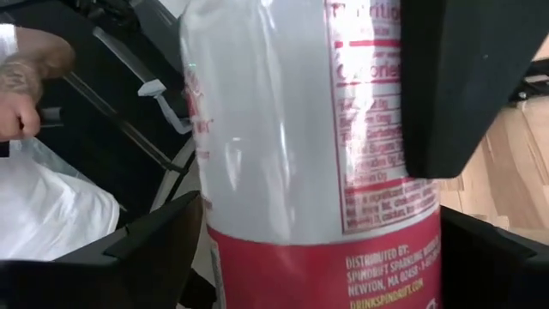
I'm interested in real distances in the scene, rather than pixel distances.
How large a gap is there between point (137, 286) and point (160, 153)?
82.15 inches

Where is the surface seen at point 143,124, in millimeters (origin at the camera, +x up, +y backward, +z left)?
(203, -1852, 912)

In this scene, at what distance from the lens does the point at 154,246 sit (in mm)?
70

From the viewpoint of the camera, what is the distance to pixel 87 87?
1.536m

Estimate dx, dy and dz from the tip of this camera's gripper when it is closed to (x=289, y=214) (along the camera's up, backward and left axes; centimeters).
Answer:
(0.6, 5.1, 0.9)

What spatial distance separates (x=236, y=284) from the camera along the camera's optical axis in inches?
2.64

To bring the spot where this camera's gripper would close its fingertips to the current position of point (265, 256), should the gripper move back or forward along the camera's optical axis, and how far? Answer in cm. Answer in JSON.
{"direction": "back", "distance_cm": 4.8}

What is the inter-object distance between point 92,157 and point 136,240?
183.9cm

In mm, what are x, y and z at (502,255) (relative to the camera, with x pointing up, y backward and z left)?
(-23, -62, -50)

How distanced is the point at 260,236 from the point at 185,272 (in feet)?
0.143

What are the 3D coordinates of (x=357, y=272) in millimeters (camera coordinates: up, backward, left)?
(-25, -58, -16)

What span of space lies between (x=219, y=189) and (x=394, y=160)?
40 millimetres

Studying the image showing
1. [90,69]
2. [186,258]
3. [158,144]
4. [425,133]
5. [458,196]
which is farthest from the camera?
[158,144]

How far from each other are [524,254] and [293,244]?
0.051 meters

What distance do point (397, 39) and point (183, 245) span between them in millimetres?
81

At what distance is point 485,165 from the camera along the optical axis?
0.425m

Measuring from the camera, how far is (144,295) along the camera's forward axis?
0.220 feet

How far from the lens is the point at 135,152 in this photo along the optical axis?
70.60 inches

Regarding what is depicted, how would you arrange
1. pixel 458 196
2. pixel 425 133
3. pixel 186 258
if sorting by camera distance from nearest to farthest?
pixel 425 133 → pixel 186 258 → pixel 458 196

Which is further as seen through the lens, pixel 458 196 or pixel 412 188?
pixel 458 196

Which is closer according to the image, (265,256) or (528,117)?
(265,256)

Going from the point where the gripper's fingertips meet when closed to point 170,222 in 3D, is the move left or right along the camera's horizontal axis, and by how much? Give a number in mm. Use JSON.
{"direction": "left", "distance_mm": 41}

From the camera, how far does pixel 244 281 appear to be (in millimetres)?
65

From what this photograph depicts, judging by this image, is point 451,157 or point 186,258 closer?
point 451,157

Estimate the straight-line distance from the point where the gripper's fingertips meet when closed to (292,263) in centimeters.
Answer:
5.1

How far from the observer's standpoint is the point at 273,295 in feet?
0.201

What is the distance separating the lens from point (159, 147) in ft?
6.523
